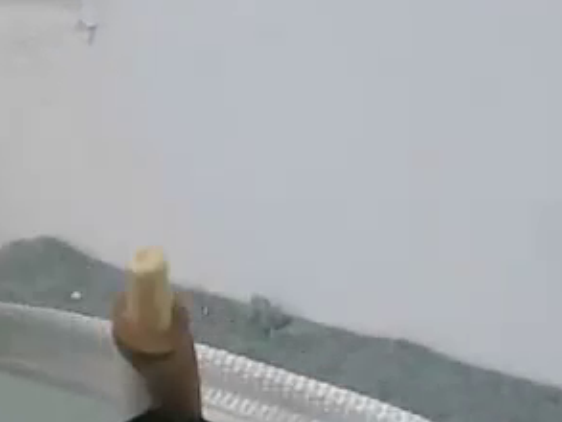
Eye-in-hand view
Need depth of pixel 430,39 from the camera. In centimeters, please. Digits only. 44.1
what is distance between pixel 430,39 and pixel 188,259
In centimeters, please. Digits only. 24.6
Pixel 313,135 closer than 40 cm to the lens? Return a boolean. false
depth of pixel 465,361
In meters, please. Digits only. 0.494
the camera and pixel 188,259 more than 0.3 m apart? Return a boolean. true
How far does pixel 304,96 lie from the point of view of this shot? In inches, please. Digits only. 19.7
